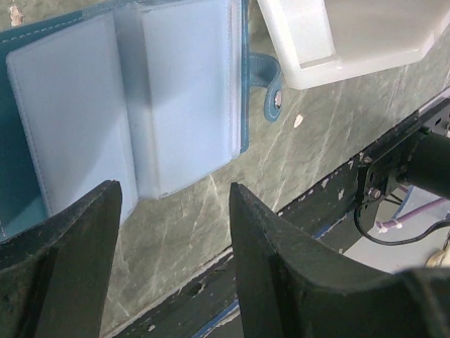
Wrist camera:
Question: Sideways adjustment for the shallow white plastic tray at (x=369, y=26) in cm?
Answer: About 9.1 centimetres right, I think.

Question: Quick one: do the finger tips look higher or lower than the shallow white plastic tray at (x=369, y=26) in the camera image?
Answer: The finger tips are lower in the camera image.

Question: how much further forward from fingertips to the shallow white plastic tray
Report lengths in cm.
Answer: 9.8 centimetres in the pointing direction.

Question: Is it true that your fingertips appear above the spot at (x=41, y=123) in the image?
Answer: No.

